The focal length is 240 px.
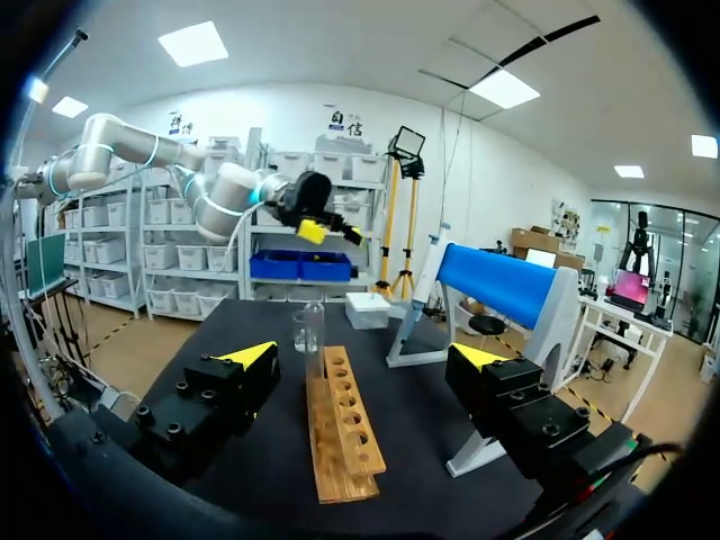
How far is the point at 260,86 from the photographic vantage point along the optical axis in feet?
6.335

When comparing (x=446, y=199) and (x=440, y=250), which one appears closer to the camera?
(x=440, y=250)

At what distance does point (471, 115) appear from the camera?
2.441 m

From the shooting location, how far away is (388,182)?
6.215ft

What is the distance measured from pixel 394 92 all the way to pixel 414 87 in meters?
0.273

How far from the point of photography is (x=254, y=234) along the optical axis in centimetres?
211.2

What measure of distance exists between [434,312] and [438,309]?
77mm

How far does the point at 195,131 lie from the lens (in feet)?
6.110

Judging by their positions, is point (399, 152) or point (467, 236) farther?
point (467, 236)

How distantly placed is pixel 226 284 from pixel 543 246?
161.83 inches

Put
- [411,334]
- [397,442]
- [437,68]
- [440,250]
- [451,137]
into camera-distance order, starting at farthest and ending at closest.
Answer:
[451,137] → [437,68] → [411,334] → [440,250] → [397,442]

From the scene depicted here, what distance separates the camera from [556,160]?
2930mm

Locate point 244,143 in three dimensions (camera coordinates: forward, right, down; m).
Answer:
(2.049, -1.274, -1.278)

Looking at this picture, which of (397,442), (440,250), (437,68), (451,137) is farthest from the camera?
(451,137)

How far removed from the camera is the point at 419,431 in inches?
11.15

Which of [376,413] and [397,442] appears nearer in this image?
[397,442]

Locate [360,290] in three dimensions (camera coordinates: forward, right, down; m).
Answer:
(2.503, -0.046, 0.282)

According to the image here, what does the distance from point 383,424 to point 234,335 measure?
41.9 centimetres

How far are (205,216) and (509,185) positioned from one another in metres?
3.566

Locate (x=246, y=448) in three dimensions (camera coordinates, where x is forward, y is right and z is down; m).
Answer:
(0.216, -0.158, 0.247)

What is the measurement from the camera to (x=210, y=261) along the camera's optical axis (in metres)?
1.799

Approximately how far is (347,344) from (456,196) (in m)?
2.641

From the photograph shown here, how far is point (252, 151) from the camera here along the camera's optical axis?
63.75 inches
